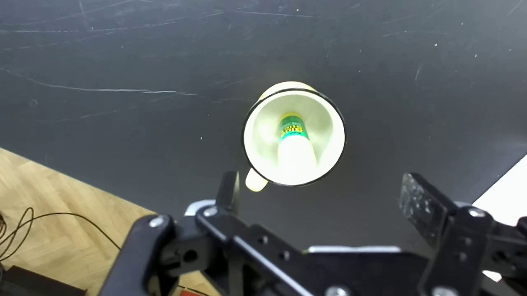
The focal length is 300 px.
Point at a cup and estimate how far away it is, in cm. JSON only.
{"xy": [263, 140], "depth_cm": 29.7}
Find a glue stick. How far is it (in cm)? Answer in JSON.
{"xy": [296, 142], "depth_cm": 26.3}
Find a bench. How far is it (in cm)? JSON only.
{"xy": [144, 123], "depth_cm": 36.7}
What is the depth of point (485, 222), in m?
0.109
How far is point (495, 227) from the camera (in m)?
0.109
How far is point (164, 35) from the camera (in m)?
0.332
